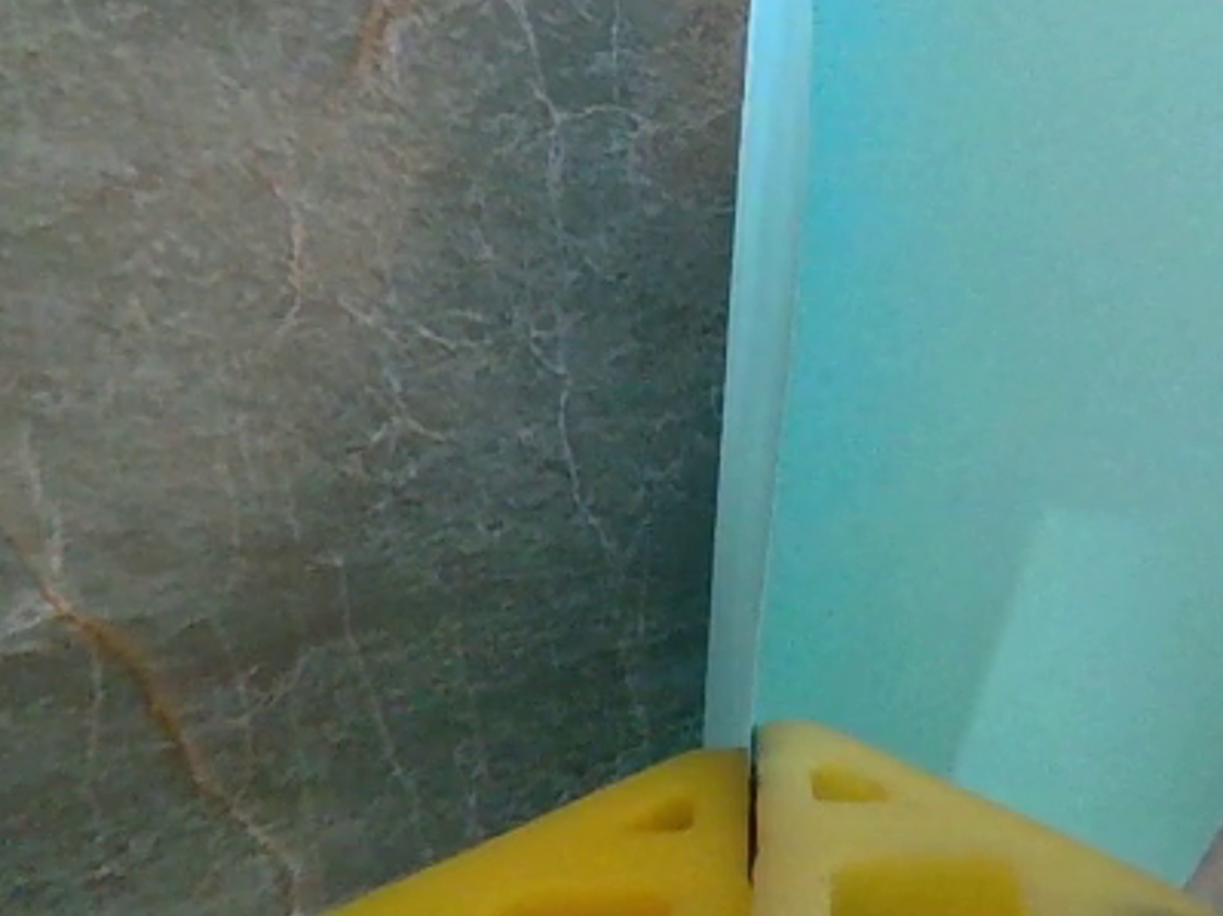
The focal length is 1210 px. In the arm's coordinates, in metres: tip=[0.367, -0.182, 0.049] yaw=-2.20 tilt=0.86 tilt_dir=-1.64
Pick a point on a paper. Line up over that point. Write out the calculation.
Paper: at (1160, 286)
Where the gripper would land: (524, 693)
Offset right in the image ~ 0.100 m
Offset up in the image ~ 0.039 m
Image right, in the arm's axes = (cos(yaw), sin(yaw)) = (cos(-2.20), sin(-2.20)) = (-0.589, -0.808)
Image up, in the arm's axes = (-sin(yaw), cos(yaw)) = (0.808, -0.589)
Move = offset right * image right + offset up * image up = 0.100 * (-0.589, -0.808) + 0.039 * (0.808, -0.589) = (-0.027, -0.104) m
Goal = tip + move = (0.367, -0.182) + (-0.027, -0.104) = (0.340, -0.286) m
Length of the move = sqrt((-0.027)**2 + (-0.104)**2) = 0.107 m
Already lined up (within 0.02 m)? 0.107 >= 0.02, so no
